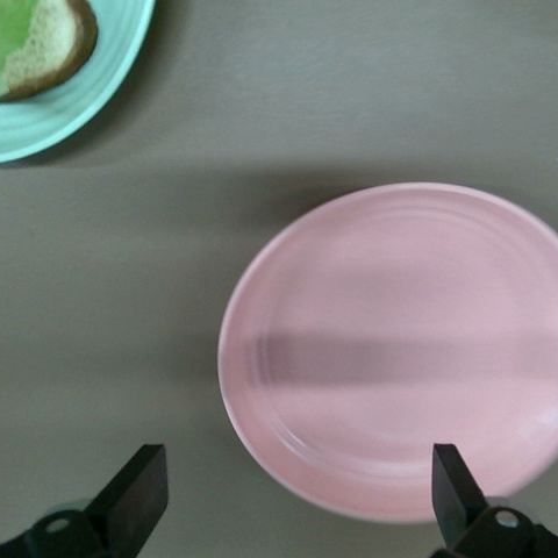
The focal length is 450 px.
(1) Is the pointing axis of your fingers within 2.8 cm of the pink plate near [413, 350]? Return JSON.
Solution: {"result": false}
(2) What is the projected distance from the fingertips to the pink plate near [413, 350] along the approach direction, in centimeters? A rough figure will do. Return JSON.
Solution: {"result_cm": 9}
